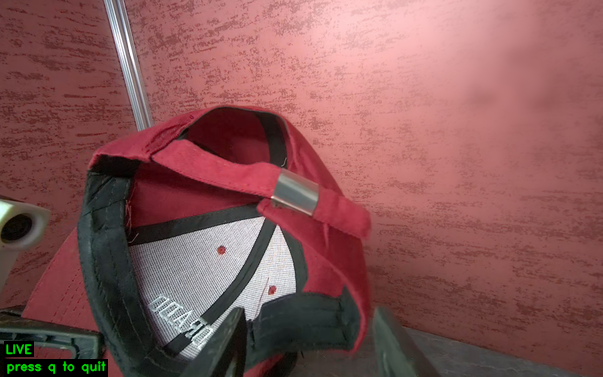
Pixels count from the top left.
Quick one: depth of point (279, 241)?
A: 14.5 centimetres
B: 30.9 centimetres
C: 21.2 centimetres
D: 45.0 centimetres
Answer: C
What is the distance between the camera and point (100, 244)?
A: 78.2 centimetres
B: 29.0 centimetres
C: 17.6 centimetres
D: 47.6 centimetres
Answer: C
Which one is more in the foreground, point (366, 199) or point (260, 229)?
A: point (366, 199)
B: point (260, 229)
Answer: B
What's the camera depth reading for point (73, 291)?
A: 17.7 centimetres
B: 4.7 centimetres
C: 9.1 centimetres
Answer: A
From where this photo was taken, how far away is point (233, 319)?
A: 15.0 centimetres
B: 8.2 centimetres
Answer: B
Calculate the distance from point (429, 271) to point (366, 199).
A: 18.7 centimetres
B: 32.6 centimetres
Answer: A
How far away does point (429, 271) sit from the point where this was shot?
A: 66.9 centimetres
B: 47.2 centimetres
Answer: B
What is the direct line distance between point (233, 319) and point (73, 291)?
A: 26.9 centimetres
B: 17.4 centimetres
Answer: B
